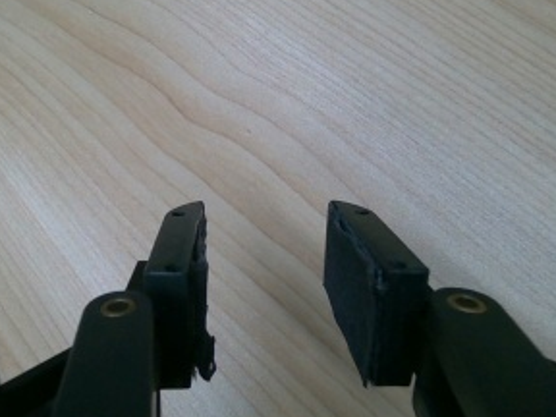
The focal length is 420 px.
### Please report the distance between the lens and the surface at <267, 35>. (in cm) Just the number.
16.4

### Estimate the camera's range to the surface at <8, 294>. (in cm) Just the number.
14.6

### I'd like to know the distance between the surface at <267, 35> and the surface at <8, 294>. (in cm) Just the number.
14.0

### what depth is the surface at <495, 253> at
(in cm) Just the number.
14.1

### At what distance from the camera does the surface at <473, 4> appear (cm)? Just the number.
16.2

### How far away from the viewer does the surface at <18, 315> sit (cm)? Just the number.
14.4

